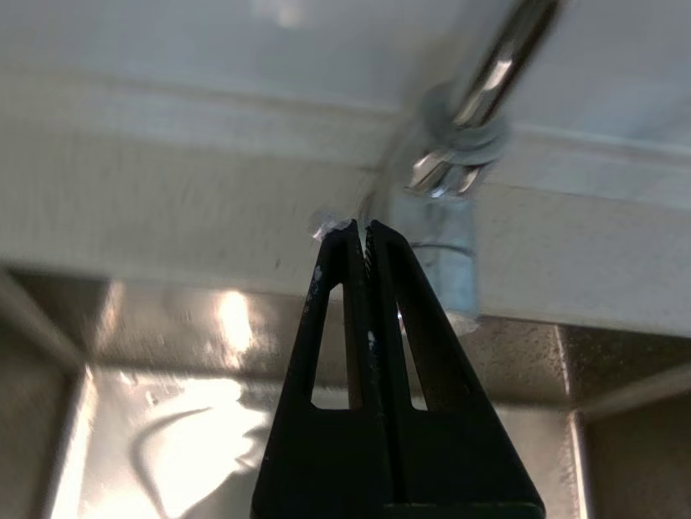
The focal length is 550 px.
> Is distance camera to point (582, 91) smaller than 20 centimeters?
no
> Is distance camera to point (404, 44) smaller than 60 centimeters?
yes
> Is distance camera to point (669, 161) smaller than 59 centimeters?
yes
> Is distance camera to point (371, 7) smaller than 20 centimeters?
no
> Is distance camera to point (125, 74) smaller than 50 centimeters?
yes
> Is distance camera to point (140, 80) smaller than 40 centimeters?
yes
> How far from point (140, 80) is point (669, 161)?
35.0 centimeters
